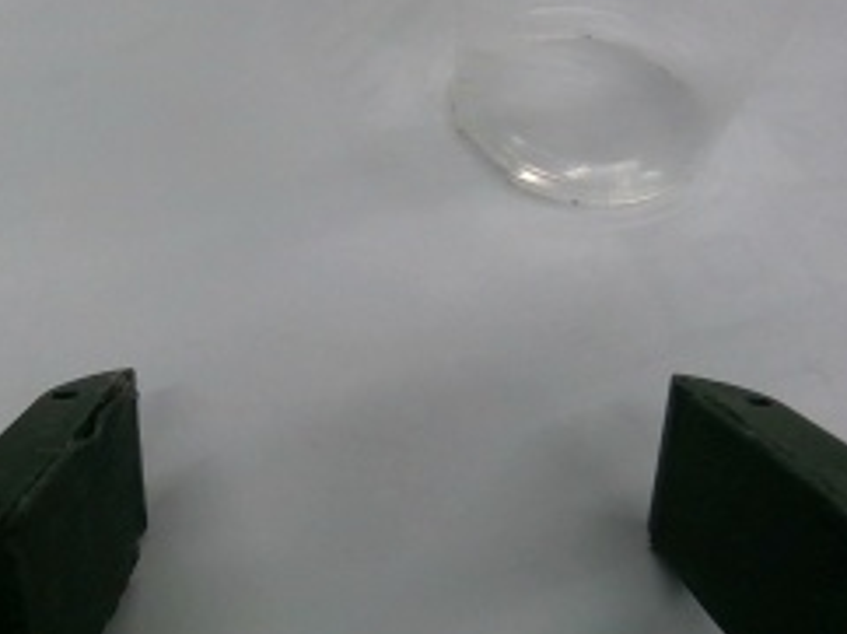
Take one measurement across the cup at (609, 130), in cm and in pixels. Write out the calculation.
Real size ≈ 4.9 cm
Edge pixels: (452, 78), (694, 159)
Size in pixels = √((694 - 452)² + (159 - 78)²) = 255 px
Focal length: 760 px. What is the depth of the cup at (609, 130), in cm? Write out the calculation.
Depth = focal length · real size / size in pixels = 760 · 4.9 / 255 = 14.6 cm
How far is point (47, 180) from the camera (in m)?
0.138
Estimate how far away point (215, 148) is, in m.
0.142
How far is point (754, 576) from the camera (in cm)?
7.3
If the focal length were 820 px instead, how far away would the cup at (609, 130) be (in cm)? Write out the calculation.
Depth = focal length · real size / size in pixels = 820 · 4.9 / 255 = 15.8 cm
